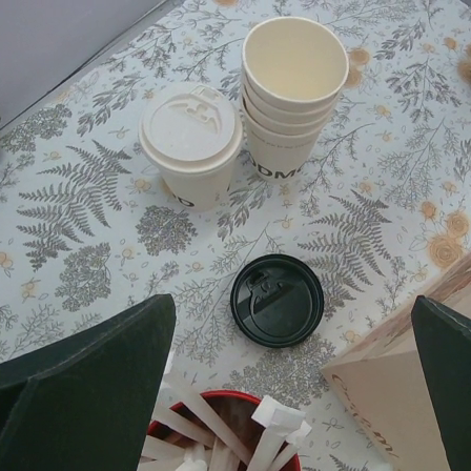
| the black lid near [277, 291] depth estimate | 42 cm |
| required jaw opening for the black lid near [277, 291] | 9 cm |
